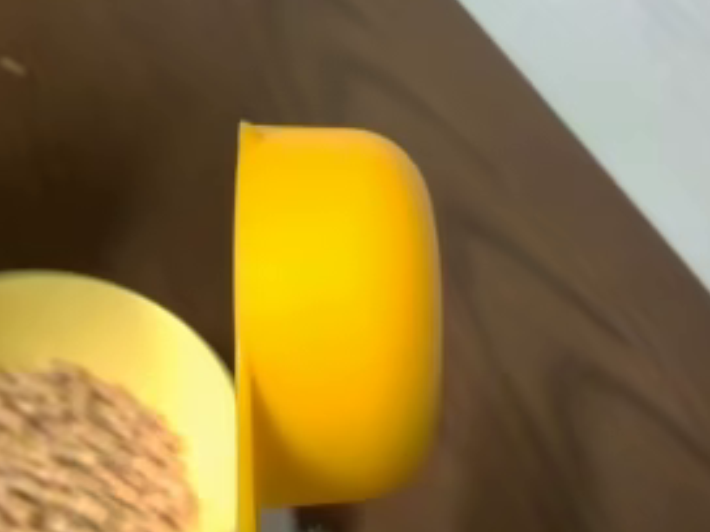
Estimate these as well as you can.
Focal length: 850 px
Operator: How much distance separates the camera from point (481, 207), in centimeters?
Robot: 44.7 centimeters
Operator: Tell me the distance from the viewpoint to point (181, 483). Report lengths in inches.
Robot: 10.5 inches
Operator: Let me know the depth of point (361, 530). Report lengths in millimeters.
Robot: 325 millimeters
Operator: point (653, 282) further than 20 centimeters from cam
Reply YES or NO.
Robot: YES
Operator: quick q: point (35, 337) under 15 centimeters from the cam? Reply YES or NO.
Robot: NO
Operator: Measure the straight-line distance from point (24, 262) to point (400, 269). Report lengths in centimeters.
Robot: 28.4 centimeters
